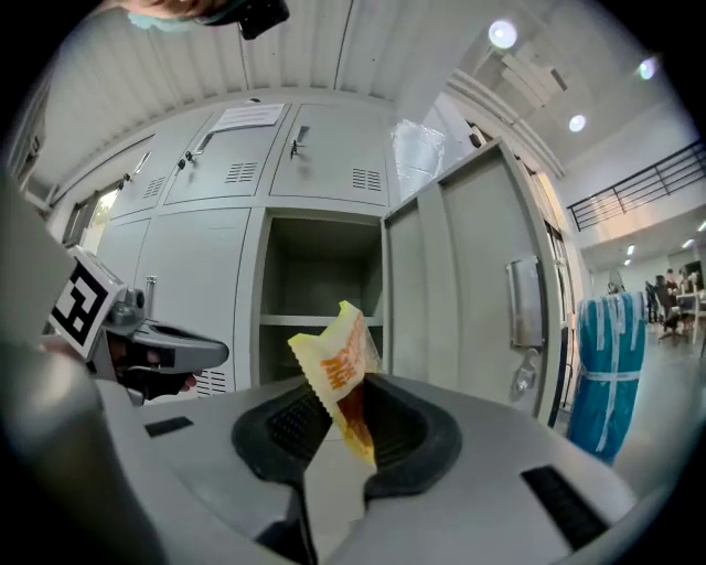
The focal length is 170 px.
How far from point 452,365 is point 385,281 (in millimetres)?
186

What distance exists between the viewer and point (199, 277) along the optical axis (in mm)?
243

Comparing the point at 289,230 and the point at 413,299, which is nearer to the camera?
the point at 413,299

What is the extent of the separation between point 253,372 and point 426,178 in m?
0.66

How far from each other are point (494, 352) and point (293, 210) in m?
0.39

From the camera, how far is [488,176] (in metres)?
0.15

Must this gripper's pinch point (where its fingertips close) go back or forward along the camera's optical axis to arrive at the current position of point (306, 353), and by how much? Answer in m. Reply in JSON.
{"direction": "back", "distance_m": 0.024}

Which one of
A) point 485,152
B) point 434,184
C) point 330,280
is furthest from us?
point 330,280

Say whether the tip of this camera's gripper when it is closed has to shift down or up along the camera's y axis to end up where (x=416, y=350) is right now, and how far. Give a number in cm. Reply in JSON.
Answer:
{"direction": "down", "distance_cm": 4.8}

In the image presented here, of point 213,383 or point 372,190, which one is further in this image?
point 372,190

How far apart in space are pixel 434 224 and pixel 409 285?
104mm

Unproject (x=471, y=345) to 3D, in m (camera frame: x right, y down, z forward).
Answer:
(0.140, 0.071, 0.167)

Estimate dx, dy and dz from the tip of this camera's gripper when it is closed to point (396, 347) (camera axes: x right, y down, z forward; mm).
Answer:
(86, 59, 183)

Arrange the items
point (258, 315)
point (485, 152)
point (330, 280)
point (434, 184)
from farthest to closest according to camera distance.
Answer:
point (330, 280)
point (258, 315)
point (434, 184)
point (485, 152)

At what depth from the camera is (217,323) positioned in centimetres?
24.0

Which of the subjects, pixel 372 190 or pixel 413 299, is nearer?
pixel 413 299

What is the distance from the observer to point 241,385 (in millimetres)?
231

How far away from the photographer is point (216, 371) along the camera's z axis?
0.738ft

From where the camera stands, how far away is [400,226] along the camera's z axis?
0.30m

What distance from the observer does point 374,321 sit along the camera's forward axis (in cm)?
35.1

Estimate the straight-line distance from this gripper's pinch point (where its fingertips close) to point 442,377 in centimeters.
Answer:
16.1

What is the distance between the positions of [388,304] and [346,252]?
329 mm

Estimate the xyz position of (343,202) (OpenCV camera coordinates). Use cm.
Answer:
(-2.1, -17.4, 32.5)

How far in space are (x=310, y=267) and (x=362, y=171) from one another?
0.44 metres

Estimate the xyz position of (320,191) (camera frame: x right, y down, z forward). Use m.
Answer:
(-0.069, -0.199, 0.319)

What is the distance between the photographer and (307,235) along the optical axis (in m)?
0.43

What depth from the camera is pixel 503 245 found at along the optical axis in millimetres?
143
